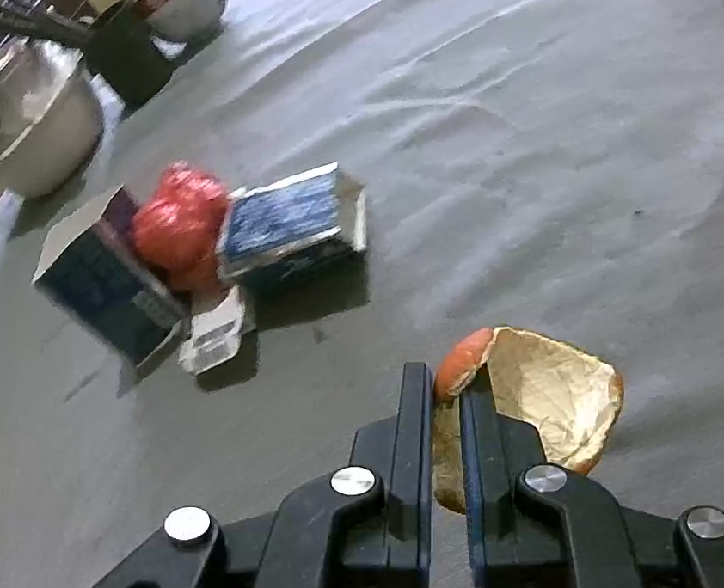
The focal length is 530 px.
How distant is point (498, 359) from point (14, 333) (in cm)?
45.1

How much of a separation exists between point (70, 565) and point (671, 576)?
0.33 meters

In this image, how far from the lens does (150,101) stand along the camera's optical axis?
0.51 metres

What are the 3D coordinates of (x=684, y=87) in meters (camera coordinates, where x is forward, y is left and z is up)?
(0.243, -0.183, 0.116)

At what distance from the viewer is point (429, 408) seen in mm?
105

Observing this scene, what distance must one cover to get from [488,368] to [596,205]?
15.7cm

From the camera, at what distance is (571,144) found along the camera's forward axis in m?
0.26

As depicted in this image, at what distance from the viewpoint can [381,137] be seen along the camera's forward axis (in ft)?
1.06

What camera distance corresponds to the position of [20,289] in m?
0.44

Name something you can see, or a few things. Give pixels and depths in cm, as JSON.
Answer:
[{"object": "small white packet", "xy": [213, 335], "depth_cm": 27.1}, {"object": "steel pot", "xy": [30, 121], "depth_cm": 43.1}, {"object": "dark blue carton", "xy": [106, 283], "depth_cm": 26.9}, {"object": "red crumpled bag", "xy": [180, 223], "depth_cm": 26.4}, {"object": "blue open box", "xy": [296, 235], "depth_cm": 24.8}]

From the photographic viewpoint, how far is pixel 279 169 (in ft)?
1.14

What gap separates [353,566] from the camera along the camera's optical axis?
0.238 ft

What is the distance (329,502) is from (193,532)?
0.072 feet

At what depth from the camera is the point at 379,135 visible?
0.32 meters

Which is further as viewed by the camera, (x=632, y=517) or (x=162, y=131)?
(x=162, y=131)

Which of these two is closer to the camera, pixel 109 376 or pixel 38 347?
pixel 109 376

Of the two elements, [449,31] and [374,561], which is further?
[449,31]

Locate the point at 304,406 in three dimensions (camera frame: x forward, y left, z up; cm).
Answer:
(25.0, 2.8, -5.4)
